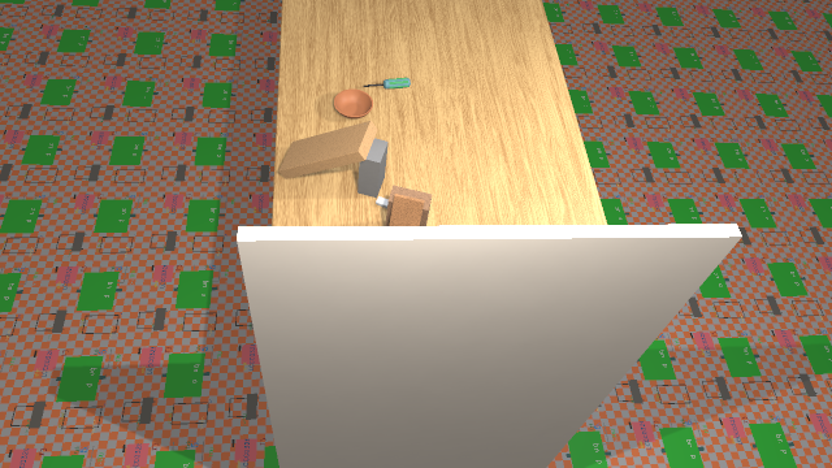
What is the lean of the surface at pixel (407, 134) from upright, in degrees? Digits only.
90
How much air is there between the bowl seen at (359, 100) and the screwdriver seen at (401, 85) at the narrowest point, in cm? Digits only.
2.7
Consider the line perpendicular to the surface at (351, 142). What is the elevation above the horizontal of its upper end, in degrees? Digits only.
54
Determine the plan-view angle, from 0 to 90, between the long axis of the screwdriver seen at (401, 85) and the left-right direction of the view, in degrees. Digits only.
13
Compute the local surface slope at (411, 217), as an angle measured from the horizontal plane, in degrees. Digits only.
73
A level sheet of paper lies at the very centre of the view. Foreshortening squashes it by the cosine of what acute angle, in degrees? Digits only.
36
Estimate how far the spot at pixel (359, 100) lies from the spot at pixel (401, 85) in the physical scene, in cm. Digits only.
9.6
